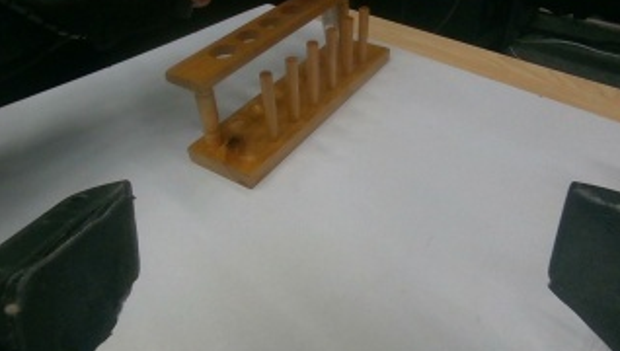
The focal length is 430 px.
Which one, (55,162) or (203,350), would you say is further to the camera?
(55,162)

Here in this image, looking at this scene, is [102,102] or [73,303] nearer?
[73,303]

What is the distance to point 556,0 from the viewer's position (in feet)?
6.33

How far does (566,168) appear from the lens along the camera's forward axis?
32.5cm

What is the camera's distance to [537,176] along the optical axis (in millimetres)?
320

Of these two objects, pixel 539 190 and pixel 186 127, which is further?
pixel 186 127

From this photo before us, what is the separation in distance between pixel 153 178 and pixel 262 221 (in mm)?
107

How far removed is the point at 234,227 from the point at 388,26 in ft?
1.35

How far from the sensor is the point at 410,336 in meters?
0.23

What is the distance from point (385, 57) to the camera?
0.45 m

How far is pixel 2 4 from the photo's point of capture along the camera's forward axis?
26.7 centimetres

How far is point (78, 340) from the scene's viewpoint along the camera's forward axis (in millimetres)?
67

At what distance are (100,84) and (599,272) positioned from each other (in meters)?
0.50

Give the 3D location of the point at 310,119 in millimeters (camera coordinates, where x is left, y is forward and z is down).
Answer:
(-1, 366, -48)

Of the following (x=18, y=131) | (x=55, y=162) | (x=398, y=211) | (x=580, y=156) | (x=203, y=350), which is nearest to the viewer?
(x=203, y=350)

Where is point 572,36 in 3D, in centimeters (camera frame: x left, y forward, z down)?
(-112.4, 183.1, -59.9)

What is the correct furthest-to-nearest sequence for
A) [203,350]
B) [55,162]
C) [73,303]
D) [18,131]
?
[18,131], [55,162], [203,350], [73,303]

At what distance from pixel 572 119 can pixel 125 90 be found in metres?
0.44

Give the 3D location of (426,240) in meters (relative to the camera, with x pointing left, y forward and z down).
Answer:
(-0.076, 0.282, 0.043)

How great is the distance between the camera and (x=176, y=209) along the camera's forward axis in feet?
1.03

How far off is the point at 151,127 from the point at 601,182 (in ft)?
1.23

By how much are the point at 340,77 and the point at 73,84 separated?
30.1 centimetres

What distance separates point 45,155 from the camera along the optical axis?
37.3 cm
